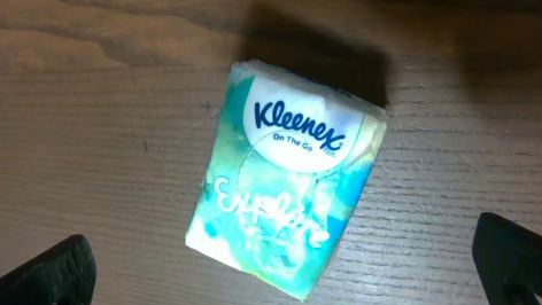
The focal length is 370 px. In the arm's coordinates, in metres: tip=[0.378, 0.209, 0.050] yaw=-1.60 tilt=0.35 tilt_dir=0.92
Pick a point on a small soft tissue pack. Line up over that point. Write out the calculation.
Small soft tissue pack: at (300, 131)
Going straight down, the gripper lands at: (294, 215)
Offset right in the image ≈ 0.001 m
Offset up in the image ≈ 0.028 m
Image right, in the arm's axes = (cos(yaw), sin(yaw)) = (cos(-1.60), sin(-1.60)) = (-0.029, -1.000)
Image up, in the arm's axes = (-sin(yaw), cos(yaw)) = (1.000, -0.029)
Move = offset right * image right + offset up * image up = 0.001 * (-0.029, -1.000) + 0.028 * (1.000, -0.029) = (0.028, -0.002) m
New position = tip + move = (0.378, 0.209) + (0.028, -0.002) = (0.406, 0.207) m
Distance to move = sqrt(0.028^2 + (-0.002)^2) = 0.028 m
Lined up before the move (within 0.02 m)? 0.028 >= 0.02, so no
